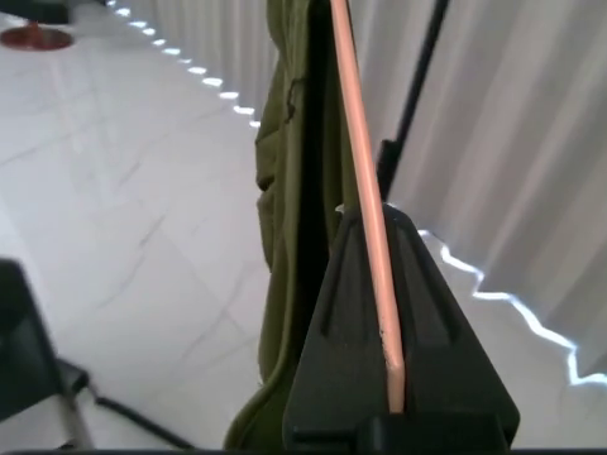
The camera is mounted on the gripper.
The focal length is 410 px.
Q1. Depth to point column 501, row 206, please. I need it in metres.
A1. 1.375 m

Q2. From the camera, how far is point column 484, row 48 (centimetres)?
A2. 121.5 cm

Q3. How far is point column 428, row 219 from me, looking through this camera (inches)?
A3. 65.6 in

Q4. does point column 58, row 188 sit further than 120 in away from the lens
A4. no

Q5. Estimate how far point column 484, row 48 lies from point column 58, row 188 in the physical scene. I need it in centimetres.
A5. 166.4 cm

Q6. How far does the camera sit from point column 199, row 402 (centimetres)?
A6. 111.1 cm

